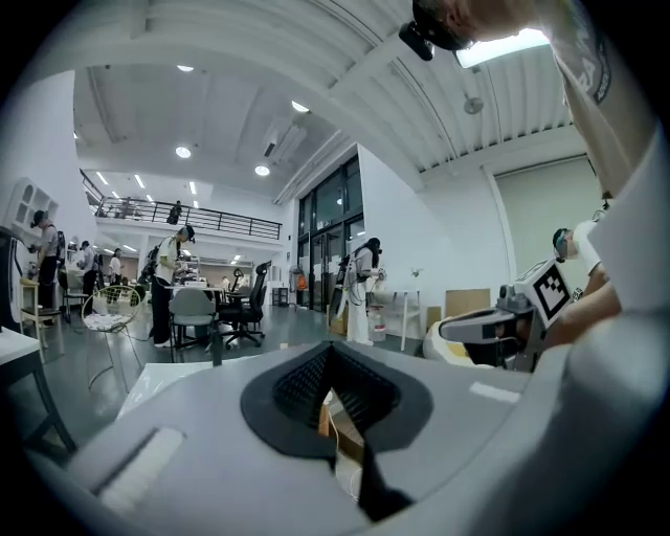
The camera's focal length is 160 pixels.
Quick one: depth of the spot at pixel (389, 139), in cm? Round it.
I'd say 163 centimetres.
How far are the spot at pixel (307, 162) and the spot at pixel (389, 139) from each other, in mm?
3913 millimetres or so.
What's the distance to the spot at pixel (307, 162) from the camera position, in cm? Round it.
That's 471 centimetres.
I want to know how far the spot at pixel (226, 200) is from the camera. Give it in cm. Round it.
546 centimetres, roughly.
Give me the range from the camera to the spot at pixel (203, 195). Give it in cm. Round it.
The depth is 500 centimetres.
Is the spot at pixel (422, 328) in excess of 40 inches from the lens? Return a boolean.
True
